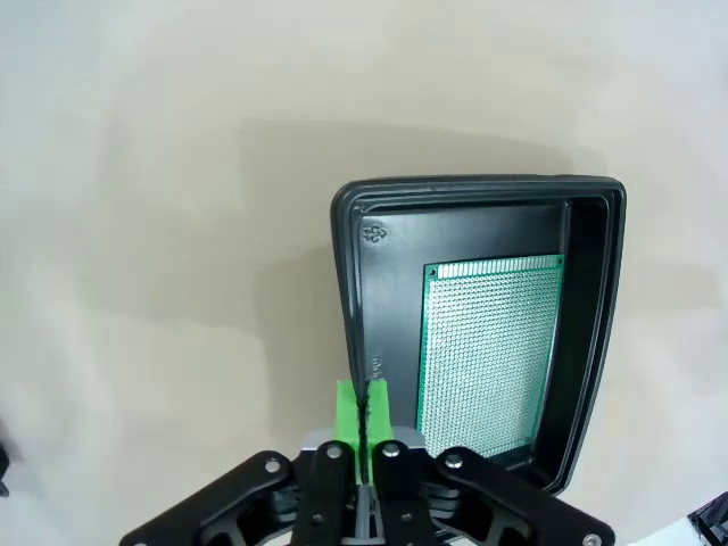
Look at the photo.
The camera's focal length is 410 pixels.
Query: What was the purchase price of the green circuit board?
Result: Cannot be determined from the photo.
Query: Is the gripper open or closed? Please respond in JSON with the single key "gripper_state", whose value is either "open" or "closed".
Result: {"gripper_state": "closed"}
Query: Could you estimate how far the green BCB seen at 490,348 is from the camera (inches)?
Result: 7.2
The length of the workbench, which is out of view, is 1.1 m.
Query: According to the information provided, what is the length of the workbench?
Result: 1.1 m.
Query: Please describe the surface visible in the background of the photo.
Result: A plain, pale beige surface.
